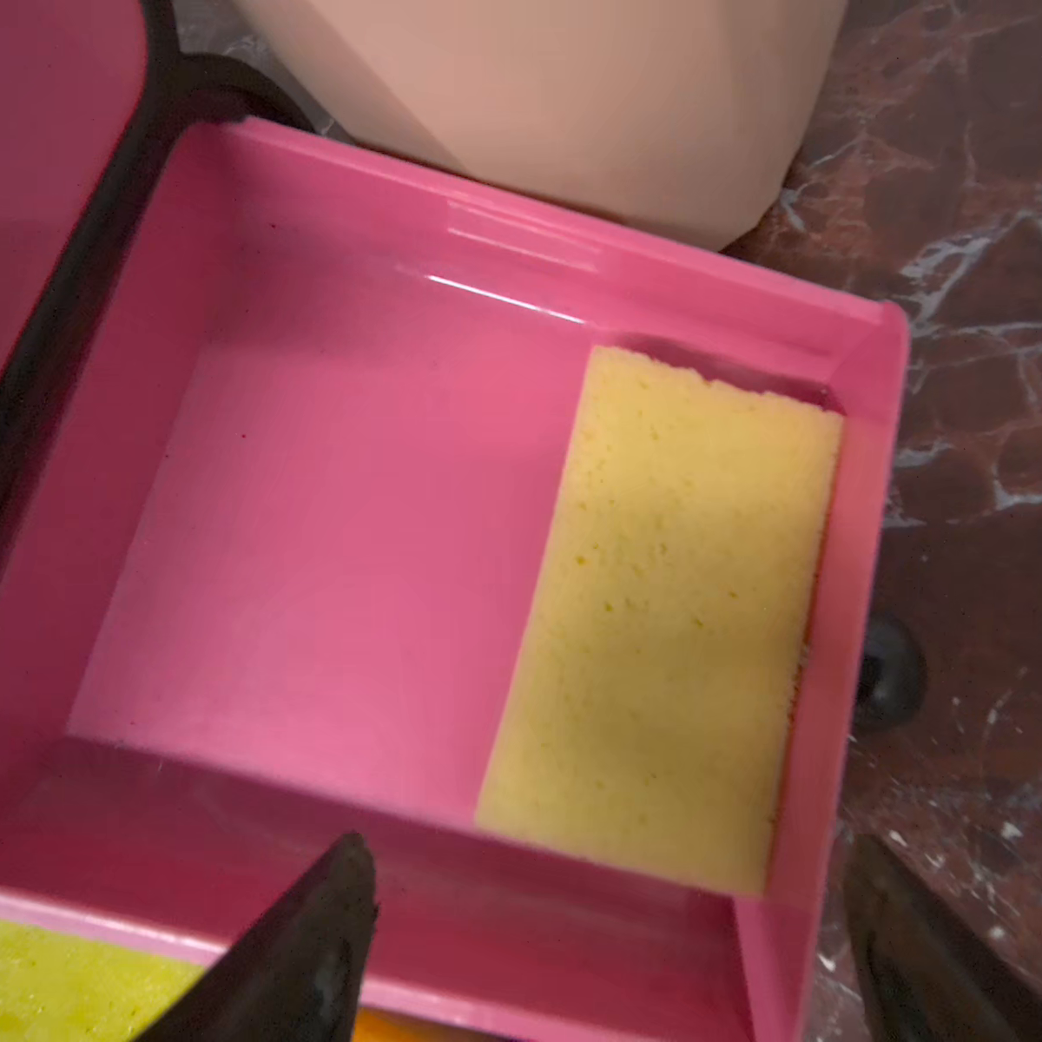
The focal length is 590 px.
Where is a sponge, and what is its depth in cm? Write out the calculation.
Position in the image: (635, 765)
Opposite edges: (536, 587), (801, 654)
Span in pixels = √((801 - 536)² + (654 - 587)²) = 273 px
Physical span ≈ 6.8 cm
Depth = focal length × physical span / span in pixels = 590 × 6.8 / 273 = 14.7 cm
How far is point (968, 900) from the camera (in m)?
0.162
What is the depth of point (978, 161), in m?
0.210
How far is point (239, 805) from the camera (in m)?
0.147
